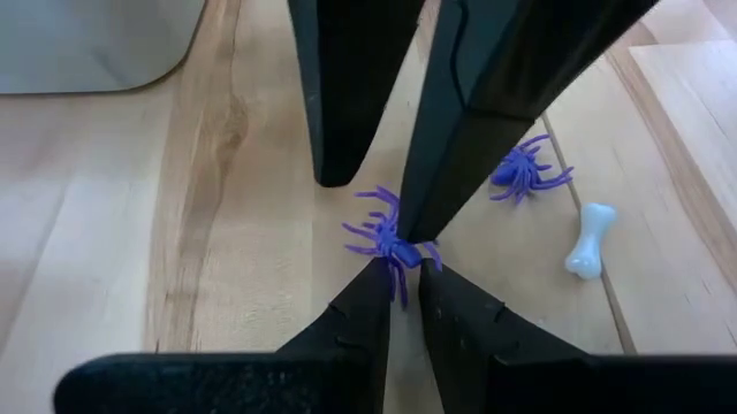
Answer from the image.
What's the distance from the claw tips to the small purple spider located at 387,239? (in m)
I estimate 0.013 m.
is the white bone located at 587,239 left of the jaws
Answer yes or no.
No.
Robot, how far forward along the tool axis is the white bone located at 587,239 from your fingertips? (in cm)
0.5 cm more.
